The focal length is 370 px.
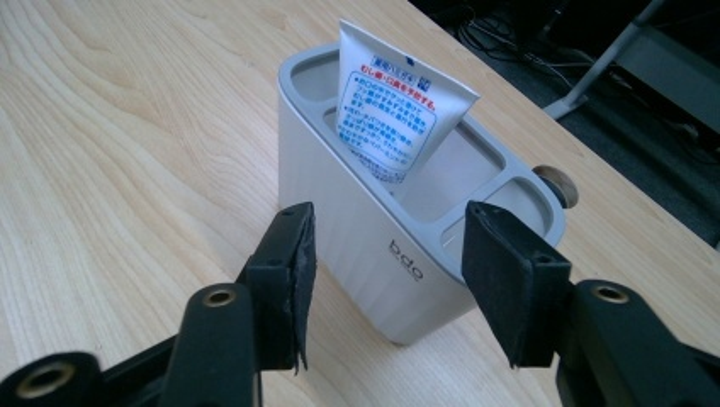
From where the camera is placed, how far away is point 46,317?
201mm

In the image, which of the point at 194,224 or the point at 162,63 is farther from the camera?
the point at 162,63

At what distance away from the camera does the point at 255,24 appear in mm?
379

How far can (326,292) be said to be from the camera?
0.801ft

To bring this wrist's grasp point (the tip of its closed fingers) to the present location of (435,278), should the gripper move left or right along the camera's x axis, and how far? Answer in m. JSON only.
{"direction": "right", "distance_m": 0.023}

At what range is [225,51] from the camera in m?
0.347

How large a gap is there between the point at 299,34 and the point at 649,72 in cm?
150.4

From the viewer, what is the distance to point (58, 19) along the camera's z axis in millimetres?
322

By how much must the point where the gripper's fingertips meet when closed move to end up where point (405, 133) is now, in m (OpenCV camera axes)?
(0.011, -0.039, 0.045)

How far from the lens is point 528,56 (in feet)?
5.659

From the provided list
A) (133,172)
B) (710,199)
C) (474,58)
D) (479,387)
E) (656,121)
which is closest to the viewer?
(479,387)

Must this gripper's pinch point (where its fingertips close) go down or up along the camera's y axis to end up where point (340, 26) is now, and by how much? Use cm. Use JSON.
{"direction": "up", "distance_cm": 7.9}

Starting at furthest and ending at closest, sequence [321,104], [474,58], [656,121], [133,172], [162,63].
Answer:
[656,121], [474,58], [162,63], [133,172], [321,104]

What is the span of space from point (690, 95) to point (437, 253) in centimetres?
168.1

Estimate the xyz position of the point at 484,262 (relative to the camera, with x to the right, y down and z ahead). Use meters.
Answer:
(0.030, 0.013, 0.086)

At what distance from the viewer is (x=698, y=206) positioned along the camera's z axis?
4.721 feet

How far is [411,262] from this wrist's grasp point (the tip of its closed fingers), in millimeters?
50

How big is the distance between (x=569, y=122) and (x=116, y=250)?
5.652ft

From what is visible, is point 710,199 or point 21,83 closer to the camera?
point 21,83

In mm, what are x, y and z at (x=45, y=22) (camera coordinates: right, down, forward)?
(-271, -157, 316)

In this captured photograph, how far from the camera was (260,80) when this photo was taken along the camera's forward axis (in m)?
0.337

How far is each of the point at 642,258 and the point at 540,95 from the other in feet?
4.825

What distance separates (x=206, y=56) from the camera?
338 millimetres

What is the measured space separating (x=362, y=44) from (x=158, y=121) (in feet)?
0.695

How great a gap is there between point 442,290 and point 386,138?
0.230 ft

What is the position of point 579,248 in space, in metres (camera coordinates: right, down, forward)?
(0.190, 0.038, 0.314)

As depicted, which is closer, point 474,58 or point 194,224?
point 194,224
